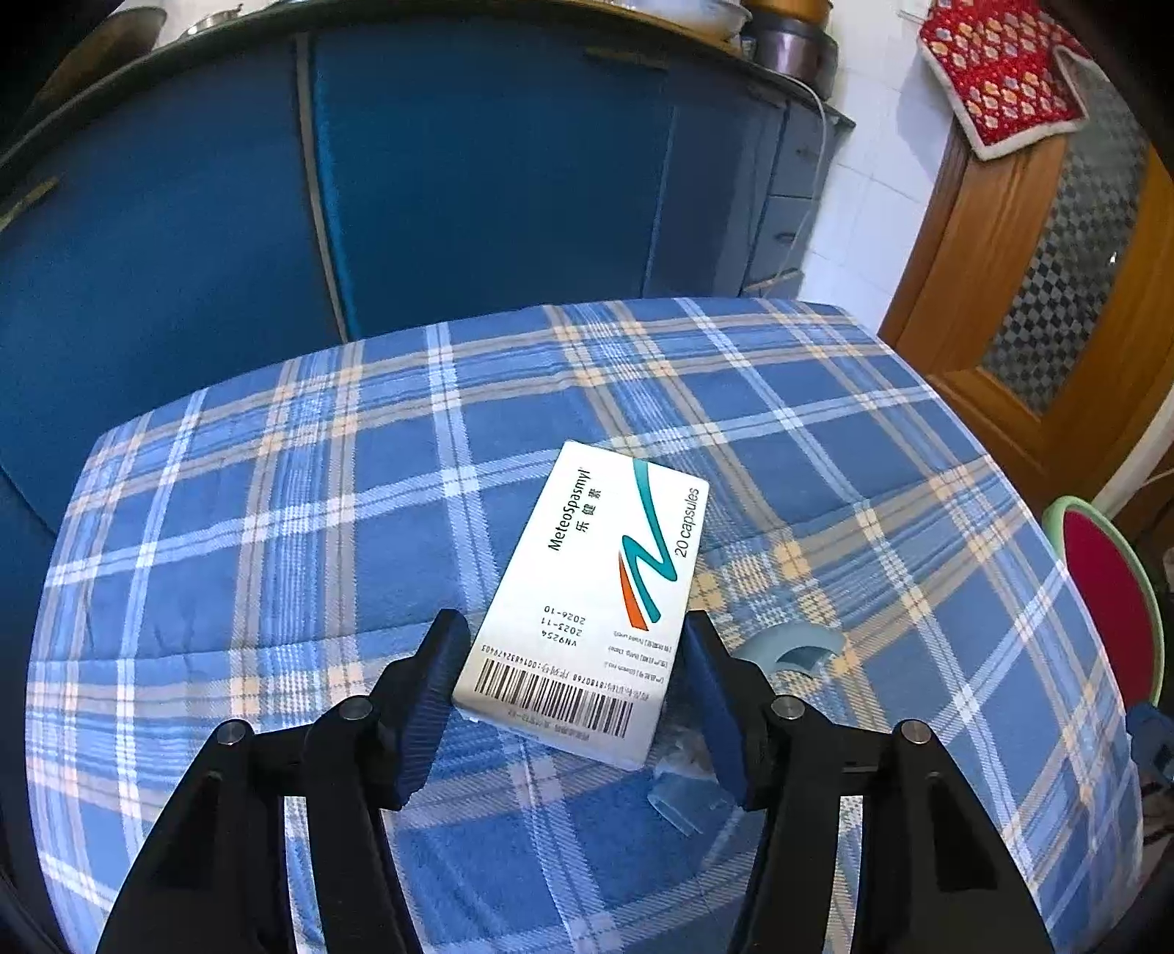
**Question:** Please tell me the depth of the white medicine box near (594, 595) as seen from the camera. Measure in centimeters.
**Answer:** Approx. 11.4 cm.

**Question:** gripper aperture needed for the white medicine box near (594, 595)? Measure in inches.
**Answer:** Approx. 1.9 in.

